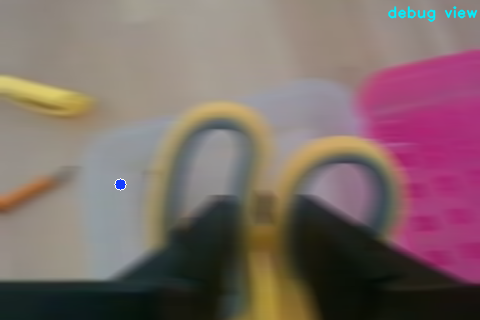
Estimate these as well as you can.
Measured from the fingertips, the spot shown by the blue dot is 4.3 in away.
